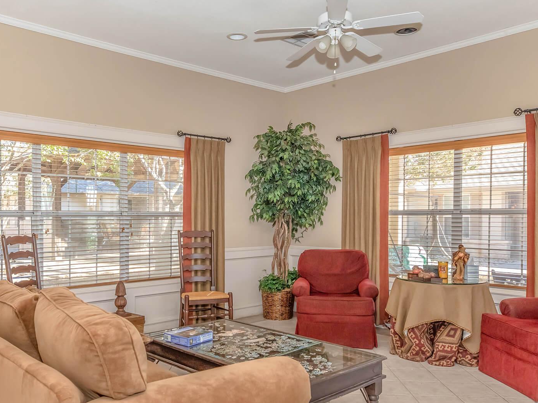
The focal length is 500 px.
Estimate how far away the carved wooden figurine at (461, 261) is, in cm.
441.4
